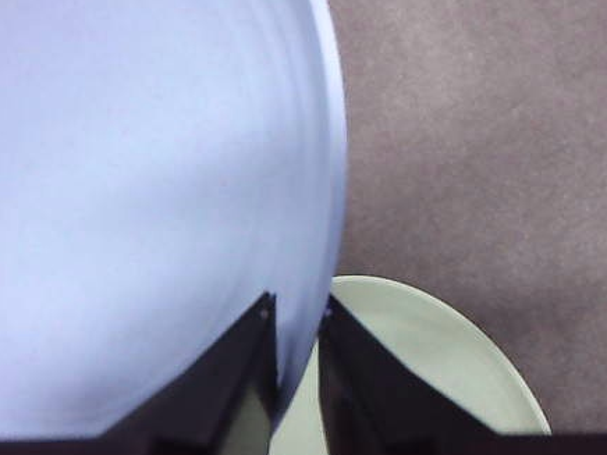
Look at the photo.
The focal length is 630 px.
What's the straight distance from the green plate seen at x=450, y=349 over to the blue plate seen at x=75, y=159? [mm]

roughly 220 mm

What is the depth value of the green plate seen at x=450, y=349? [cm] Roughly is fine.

32 cm.

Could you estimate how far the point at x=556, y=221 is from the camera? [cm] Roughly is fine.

About 30 cm from the camera.

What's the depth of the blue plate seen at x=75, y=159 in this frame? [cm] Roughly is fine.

It's 16 cm away.

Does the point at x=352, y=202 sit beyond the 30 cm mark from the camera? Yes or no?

yes

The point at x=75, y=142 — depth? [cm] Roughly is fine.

The point at x=75, y=142 sits about 16 cm away.

